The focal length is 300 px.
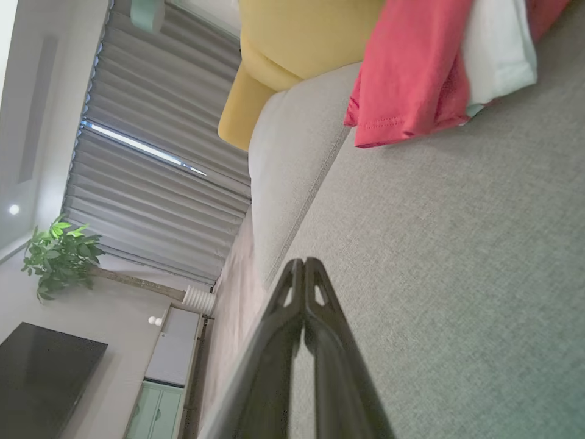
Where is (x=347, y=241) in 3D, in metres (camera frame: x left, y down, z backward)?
(-0.050, 0.020, -0.268)

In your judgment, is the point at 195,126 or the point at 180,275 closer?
the point at 195,126

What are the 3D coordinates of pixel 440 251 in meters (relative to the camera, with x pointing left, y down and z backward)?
(-0.086, 0.019, -0.170)

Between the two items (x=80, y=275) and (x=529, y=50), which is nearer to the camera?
(x=529, y=50)

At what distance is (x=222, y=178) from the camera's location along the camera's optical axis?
3752mm

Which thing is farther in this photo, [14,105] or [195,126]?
[195,126]

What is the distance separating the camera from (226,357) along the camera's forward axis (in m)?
2.062

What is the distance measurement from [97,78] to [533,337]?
4.060m

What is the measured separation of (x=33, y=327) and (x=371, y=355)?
129.56 inches

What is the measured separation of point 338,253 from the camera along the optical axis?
0.275 m

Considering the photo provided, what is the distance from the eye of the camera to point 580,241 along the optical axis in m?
0.112

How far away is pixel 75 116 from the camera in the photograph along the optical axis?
129.02 inches

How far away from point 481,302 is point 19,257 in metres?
4.292

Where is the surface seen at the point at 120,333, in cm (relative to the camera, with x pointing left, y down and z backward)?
(168.1, 110.9, -286.3)

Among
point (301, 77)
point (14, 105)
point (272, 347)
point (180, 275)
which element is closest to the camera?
point (272, 347)

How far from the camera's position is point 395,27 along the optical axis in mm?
218

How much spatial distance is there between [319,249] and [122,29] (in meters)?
3.799

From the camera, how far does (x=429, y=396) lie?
0.141m

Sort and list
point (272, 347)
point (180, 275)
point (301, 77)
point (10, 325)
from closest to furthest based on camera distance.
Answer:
1. point (272, 347)
2. point (301, 77)
3. point (10, 325)
4. point (180, 275)

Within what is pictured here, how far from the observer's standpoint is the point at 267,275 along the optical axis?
0.670 m

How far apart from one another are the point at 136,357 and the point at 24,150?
236.8 cm

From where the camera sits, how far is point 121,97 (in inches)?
130.45

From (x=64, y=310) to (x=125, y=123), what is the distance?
2040mm
